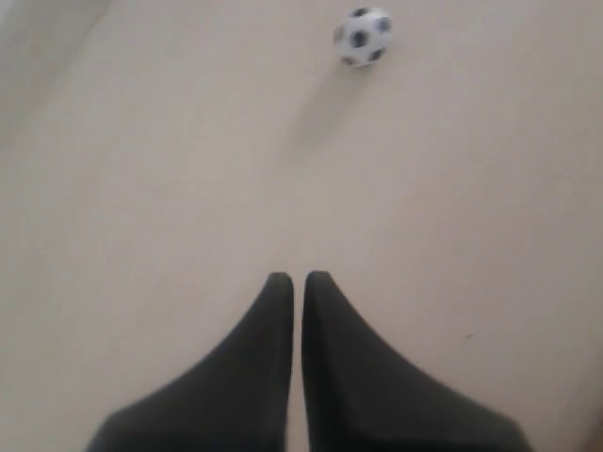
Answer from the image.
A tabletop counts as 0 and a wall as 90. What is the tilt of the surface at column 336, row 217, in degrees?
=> 0
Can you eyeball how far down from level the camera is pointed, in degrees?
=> 68
